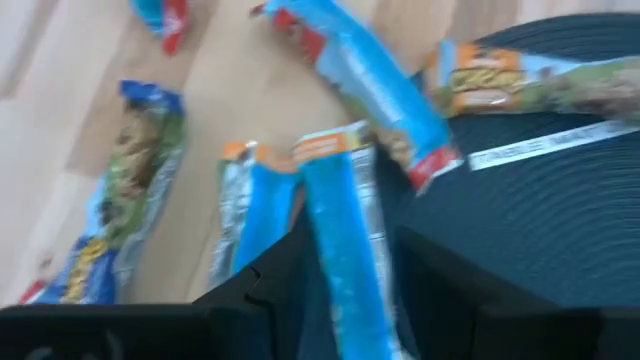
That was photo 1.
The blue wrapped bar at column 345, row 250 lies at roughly 0.152 m from the camera.
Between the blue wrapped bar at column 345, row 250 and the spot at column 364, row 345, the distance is 0.042 m.
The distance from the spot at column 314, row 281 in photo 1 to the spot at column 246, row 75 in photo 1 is 0.119 m.
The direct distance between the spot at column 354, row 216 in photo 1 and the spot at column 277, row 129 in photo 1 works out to 0.065 m.
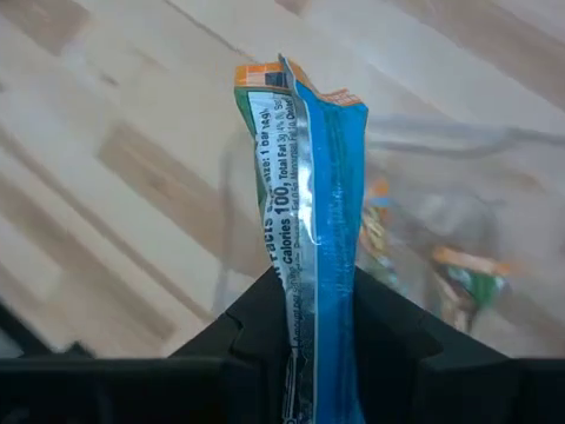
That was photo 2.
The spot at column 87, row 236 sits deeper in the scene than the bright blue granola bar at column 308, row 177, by 0.217 m.
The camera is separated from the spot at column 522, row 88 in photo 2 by 0.259 m.
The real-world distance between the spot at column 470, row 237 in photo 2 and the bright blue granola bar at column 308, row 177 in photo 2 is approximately 0.215 m.
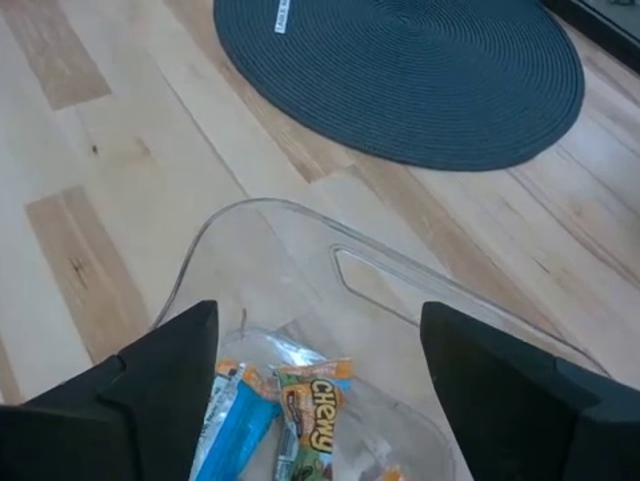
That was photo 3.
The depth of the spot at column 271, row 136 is 0.338 m.
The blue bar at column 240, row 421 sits 0.205 m from the camera.
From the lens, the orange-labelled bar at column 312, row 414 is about 0.212 m away.
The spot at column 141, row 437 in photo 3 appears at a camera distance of 0.060 m.
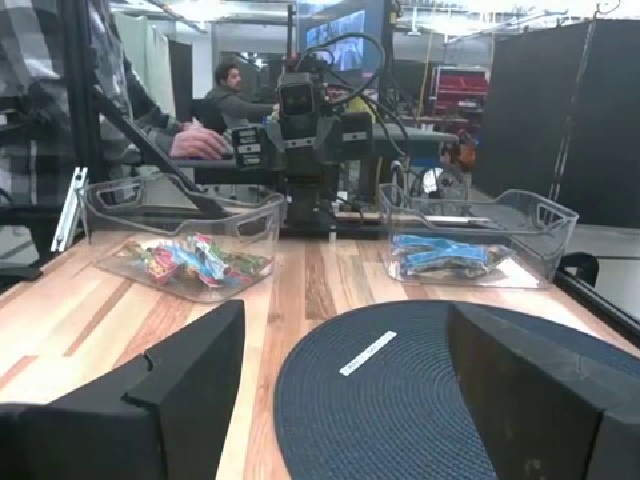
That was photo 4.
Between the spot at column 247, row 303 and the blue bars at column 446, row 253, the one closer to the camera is the spot at column 247, row 303.
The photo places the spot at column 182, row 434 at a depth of 0.066 m.
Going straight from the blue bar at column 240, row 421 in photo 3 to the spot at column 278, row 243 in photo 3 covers 0.121 m.
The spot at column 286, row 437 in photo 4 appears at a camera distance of 0.324 m.
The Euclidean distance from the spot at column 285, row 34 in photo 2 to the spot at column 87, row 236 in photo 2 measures 0.219 m.
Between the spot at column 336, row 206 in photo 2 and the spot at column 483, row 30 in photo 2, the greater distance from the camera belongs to the spot at column 483, row 30 in photo 2.
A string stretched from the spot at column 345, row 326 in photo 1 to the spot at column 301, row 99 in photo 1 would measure 0.118 m.
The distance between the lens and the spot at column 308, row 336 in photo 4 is 0.460 m.
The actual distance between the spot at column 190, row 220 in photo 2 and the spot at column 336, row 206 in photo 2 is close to 0.220 m.
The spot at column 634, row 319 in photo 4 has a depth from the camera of 0.509 m.
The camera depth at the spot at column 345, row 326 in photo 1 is 0.147 m.
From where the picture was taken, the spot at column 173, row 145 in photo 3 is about 0.314 m away.
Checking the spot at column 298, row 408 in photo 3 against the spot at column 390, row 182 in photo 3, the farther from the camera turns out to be the spot at column 390, row 182 in photo 3.
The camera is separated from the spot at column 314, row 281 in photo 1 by 0.165 m.
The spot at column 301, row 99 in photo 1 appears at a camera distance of 0.181 m.
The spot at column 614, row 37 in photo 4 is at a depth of 3.504 m.
